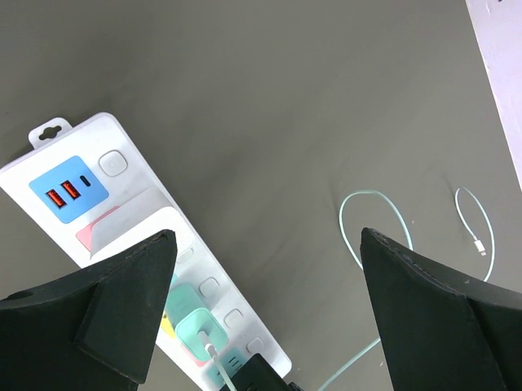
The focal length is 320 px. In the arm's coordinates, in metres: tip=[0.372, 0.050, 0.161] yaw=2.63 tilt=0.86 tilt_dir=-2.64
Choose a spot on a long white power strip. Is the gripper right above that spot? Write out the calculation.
Long white power strip: at (86, 183)
Spot straight below the gripper: (180, 195)
Offset right in the picture ≈ -0.071 m
Offset up in the picture ≈ 0.018 m
Picture right, in the arm's axes = (cos(yaw), sin(yaw)) = (cos(2.63), sin(2.63)) = (-0.872, 0.490)
Picture up, in the arm's axes = (-sin(yaw), cos(yaw)) = (-0.490, -0.872)
Move = offset right · picture right + offset up · picture up = -0.071 · (-0.872, 0.490) + 0.018 · (-0.490, -0.872) = (0.053, -0.050) m
Goal = tip + move = (0.372, 0.050) + (0.053, -0.050) = (0.425, 0.000) m
Length of the move = √(0.053² + (-0.050)²) = 0.073 m
Lined up (within 0.02 m)? 0.073 ≥ 0.02, so no
